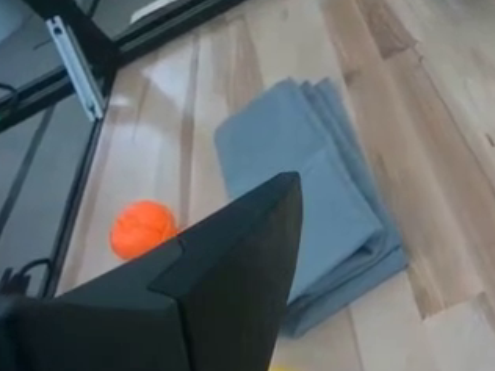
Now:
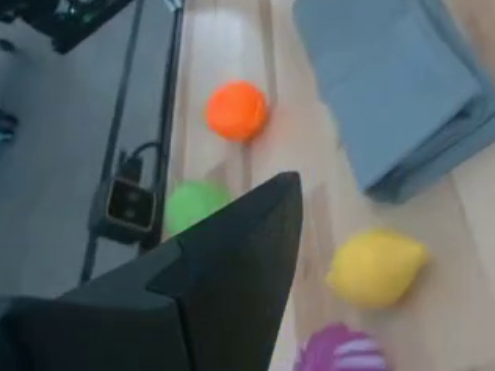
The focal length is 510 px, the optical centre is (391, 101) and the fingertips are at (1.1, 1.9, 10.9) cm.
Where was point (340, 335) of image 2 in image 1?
out of view
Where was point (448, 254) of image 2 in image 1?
out of view
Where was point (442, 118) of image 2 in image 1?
[346, 250]
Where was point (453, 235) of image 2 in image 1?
[346, 369]
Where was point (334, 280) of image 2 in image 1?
out of view
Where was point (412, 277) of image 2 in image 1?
out of view
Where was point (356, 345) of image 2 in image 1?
out of view
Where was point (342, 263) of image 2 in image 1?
out of view
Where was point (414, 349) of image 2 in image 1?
out of view
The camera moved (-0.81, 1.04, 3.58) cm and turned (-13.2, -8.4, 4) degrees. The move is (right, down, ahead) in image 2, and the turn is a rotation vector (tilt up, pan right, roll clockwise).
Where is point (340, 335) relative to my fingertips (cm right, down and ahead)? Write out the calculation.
Same point in image 1: out of view, so can't triangulate
Estimated depth ≈ 27.2 cm
Right of the camera = (x - centre x) · depth / focal length = (340 - 391) · 27.2 / 510 = -2.7 cm
Down from the camera = (y - centre y) · depth / focal length = (335 - 101) · 27.2 / 510 = 12.5 cm
From the fingertips = (right, down, depth) - fingertips = (-2.7, 12.5, 27.2) - (1.1, 1.9, 10.9) = (-3.8, 10.6, 16.3) cm
Is that point where the fingertips would close? no
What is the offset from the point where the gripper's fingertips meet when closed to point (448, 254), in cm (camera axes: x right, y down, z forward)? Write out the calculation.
Same point in image 1: out of view, so can't triangulate
Estimated depth ≈ 29.9 cm
Right of the camera = (x - centre x) · depth / focal length = (448 - 391) · 29.9 / 510 = 3.3 cm
Down from the camera = (y - centre y) · depth / focal length = (254 - 101) · 29.9 / 510 = 9.0 cm
From the fingertips = (right, down, depth) - fingertips = (3.3, 9.0, 29.9) - (1.1, 1.9, 10.9) = (2.2, 7.1, 19.0) cm
Is that point where the fingertips would close? no
